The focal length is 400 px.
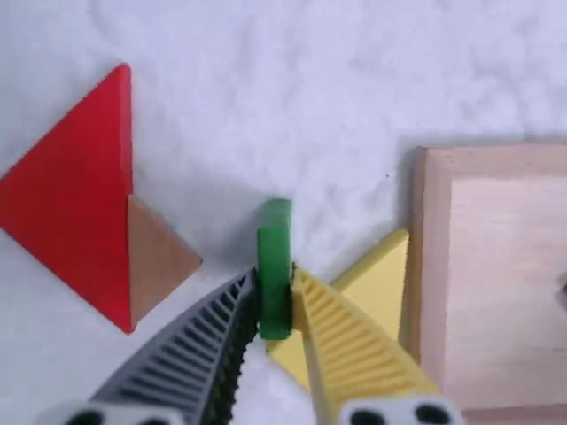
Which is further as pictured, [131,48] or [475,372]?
[475,372]

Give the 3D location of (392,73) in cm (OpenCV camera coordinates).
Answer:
(3.7, -4.7, 13.4)

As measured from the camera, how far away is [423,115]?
0.451 ft

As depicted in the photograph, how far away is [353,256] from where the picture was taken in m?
0.146

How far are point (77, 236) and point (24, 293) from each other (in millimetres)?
37

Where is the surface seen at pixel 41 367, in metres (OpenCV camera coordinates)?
(-0.091, 0.058, 0.150)

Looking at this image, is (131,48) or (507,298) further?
(507,298)

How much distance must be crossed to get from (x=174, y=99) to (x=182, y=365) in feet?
0.280

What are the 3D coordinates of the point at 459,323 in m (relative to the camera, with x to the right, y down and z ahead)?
(0.067, 0.042, 0.152)

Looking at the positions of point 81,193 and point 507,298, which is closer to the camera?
point 81,193

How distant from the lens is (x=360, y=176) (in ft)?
0.461

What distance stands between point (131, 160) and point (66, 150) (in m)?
0.019

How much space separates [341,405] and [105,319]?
0.103 meters

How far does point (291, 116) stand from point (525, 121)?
81 millimetres

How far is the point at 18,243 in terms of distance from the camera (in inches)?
5.16

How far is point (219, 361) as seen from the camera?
0.088 m

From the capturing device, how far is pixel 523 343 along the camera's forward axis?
0.509ft

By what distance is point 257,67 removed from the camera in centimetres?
13.2

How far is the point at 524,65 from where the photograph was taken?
0.136m

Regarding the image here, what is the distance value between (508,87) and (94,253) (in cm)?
14.9

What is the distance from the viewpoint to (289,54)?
13.1 centimetres
